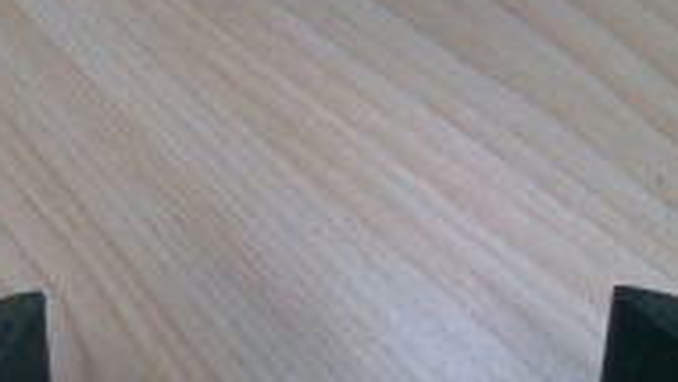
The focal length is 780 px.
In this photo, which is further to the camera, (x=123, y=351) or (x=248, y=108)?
(x=248, y=108)

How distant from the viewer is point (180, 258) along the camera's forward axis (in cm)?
12.6

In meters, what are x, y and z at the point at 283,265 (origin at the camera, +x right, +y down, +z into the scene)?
(-0.009, 0.013, 0.129)

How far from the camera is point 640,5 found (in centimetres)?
17.8

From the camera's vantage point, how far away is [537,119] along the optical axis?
0.510 feet

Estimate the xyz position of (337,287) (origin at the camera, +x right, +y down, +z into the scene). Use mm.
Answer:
(0, 16, 128)

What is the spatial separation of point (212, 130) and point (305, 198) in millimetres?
22

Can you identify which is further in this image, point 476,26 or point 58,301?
point 476,26

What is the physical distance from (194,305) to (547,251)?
0.203 ft

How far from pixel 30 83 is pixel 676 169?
12.2cm

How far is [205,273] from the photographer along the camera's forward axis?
4.94 inches

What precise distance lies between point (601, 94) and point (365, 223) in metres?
0.06

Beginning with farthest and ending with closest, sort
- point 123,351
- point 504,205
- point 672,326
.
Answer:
point 504,205 → point 123,351 → point 672,326

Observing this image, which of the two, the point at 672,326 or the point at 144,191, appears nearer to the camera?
the point at 672,326

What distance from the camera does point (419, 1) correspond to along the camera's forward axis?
169 millimetres

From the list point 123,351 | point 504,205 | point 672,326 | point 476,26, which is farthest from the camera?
point 476,26

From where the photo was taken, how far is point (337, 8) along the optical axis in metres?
0.16

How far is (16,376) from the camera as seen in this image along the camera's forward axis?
0.248ft

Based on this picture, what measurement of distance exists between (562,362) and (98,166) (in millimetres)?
84

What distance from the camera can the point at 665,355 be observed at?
8.5 cm

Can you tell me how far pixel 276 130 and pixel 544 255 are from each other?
5.2cm

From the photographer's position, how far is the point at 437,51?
16.2 centimetres

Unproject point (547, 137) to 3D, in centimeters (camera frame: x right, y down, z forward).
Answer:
(3.9, -1.0, 15.3)
